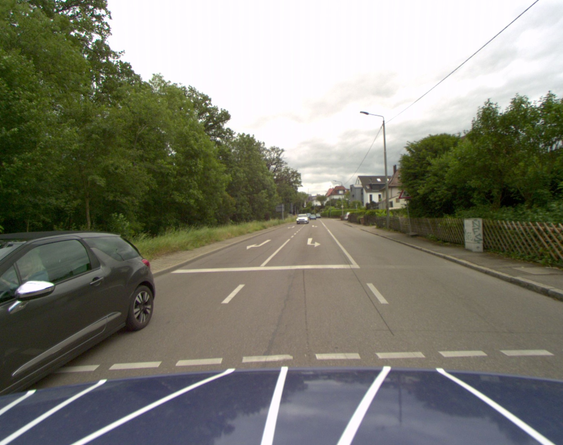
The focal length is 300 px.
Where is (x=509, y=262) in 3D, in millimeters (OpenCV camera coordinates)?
(6593, 1152, 8659)

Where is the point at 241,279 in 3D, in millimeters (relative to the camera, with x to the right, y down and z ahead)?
(-1063, 1505, 8107)

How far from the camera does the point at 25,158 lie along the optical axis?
9679 millimetres

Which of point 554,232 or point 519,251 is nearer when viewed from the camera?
point 554,232

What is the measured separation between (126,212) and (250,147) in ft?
97.6

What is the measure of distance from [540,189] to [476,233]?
2.11 metres

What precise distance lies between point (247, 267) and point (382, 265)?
4.29 meters

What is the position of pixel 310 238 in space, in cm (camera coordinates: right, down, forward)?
(190, 103, 1928)

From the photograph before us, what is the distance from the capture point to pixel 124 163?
1571 cm

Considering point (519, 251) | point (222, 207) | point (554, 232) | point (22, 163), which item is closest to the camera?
point (554, 232)

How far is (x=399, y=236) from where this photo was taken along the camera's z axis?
18405mm

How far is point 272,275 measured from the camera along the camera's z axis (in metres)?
8.43

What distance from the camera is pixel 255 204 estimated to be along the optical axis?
47.7 m

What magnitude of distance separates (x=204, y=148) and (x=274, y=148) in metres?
55.4

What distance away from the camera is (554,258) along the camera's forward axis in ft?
25.2

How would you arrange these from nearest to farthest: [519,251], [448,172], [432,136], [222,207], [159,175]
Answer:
1. [519,251]
2. [448,172]
3. [432,136]
4. [159,175]
5. [222,207]

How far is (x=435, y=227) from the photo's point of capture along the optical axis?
14.2 m

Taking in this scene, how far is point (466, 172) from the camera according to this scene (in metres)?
11.3

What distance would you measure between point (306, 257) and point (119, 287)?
26.9 feet

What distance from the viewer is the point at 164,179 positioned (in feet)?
77.1

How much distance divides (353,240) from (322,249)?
4.58 metres

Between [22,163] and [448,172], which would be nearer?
[22,163]

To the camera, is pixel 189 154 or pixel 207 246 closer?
pixel 207 246
